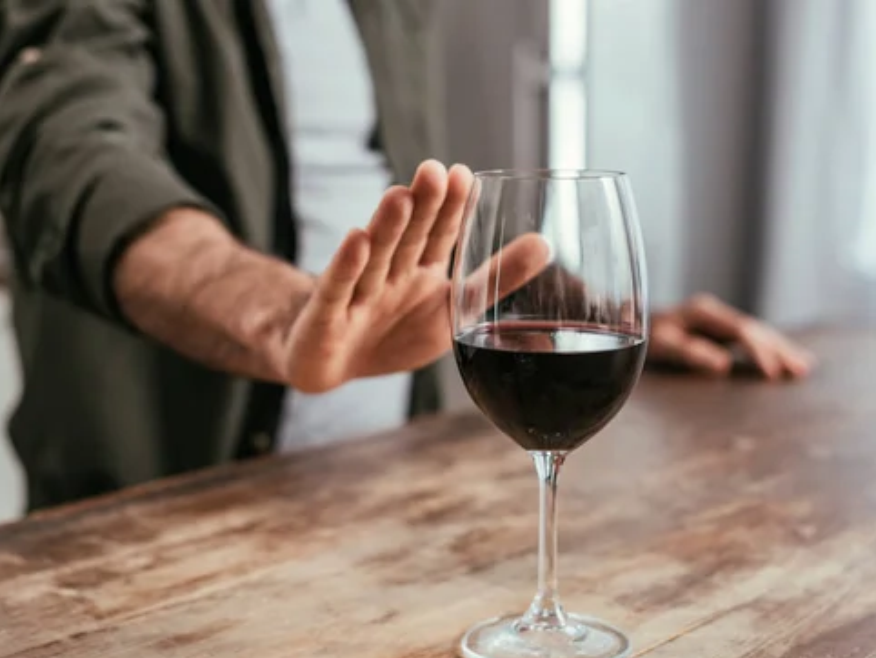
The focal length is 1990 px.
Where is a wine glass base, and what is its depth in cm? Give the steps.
Position in the image: (544, 648)
Edge pixels: (462, 648), (629, 648)
Size in pixels = 629 - 462 = 167 px
Physical size ≈ 7.1 cm
Depth = focal length * physical size / size in pixels = 1990 * 7.1 / 167 = 84.6 cm
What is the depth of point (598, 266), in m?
0.830
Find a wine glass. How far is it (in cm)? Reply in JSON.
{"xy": [547, 366], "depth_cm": 82.4}
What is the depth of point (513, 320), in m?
0.837
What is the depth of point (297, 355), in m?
0.998
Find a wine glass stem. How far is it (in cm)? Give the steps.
Position in the image: (546, 548)
Edge pixels: (546, 628), (547, 451)
Size in pixels = sqrt((547 - 546)^2 + (628 - 451)^2) = 177 px
Physical size ≈ 7.7 cm
Depth = focal length * physical size / size in pixels = 1990 * 7.7 / 177 = 86.6 cm
